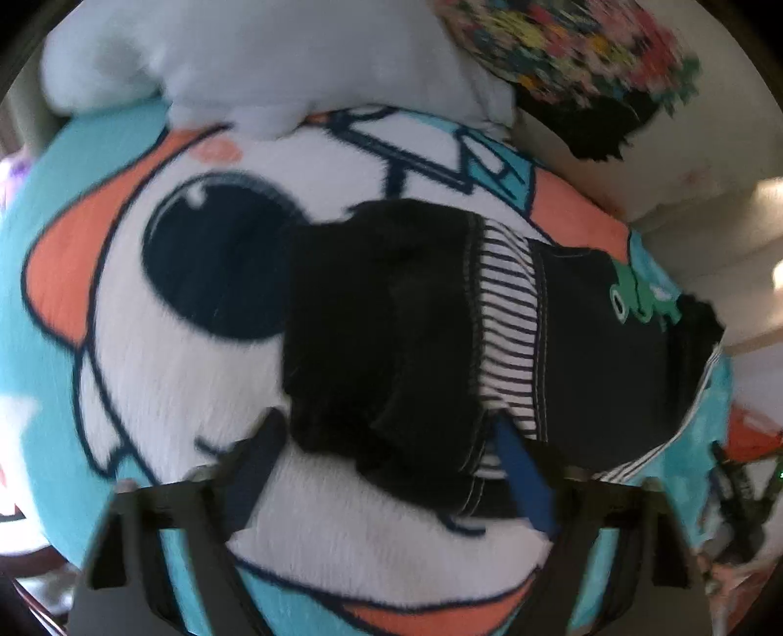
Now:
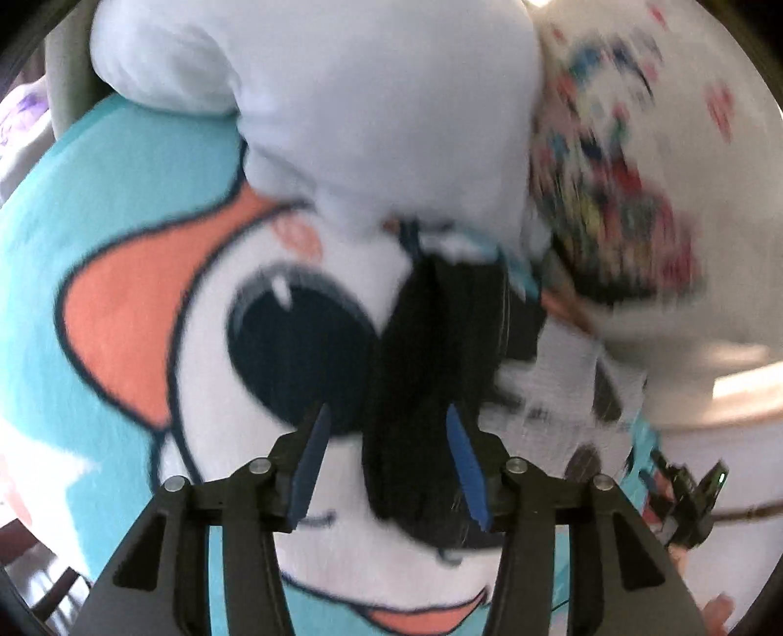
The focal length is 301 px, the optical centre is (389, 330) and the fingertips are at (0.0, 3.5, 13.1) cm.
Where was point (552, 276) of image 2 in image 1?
[539, 141]
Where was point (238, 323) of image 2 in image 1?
[152, 231]
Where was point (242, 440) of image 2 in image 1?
[147, 347]
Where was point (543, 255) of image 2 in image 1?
[514, 116]
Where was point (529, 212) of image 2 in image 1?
[474, 72]
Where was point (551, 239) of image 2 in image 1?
[514, 94]
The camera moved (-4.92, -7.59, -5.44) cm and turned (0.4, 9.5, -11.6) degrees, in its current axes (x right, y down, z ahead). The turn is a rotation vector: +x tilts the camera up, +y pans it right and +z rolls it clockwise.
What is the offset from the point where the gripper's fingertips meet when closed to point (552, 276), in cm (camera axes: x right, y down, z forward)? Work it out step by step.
Same point in image 1: (539, 141)
Lens distortion: too large to triangulate
Estimated depth ≈ 25.9 cm
Right of the camera ≈ 16.0 cm
Down from the camera ≈ -5.2 cm
Offset = (right, down, depth) - fingertips = (16.0, -5.2, 25.9) - (0.0, 3.5, 13.1) = (16.0, -8.7, 12.8) cm
Between the fingers? no
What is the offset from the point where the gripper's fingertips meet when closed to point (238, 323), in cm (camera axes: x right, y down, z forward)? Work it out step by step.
Same point in image 1: (152, 231)
Lens distortion: too large to triangulate
Estimated depth ≈ 15.1 cm
Right of the camera ≈ -8.3 cm
Down from the camera ≈ -0.4 cm
Offset = (right, down, depth) - fingertips = (-8.3, -0.4, 15.1) - (0.0, 3.5, 13.1) = (-8.3, -3.9, 2.0) cm
Between the fingers? no
